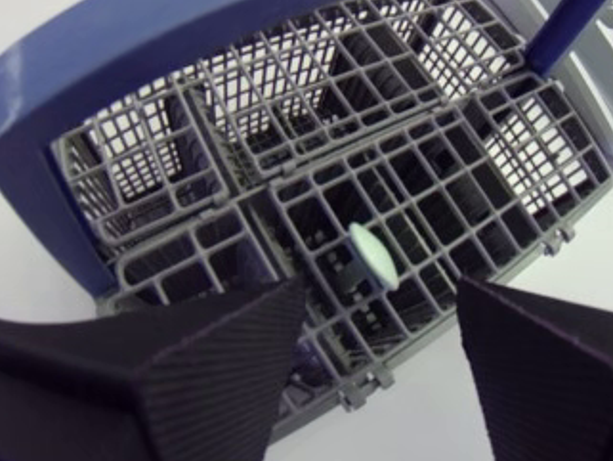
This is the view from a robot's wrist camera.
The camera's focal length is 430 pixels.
### Point (550,282) or point (426,196): which one is farther away from the camera?
I think point (550,282).

### Under 0.9 inches from the camera, point (545,372)? Reply YES or NO.
NO.

### Does point (396,117) lie beyond 8 inches of the camera? Reply YES or NO.
NO.

### Give me the depth of point (285,27).
6.7 inches, roughly.

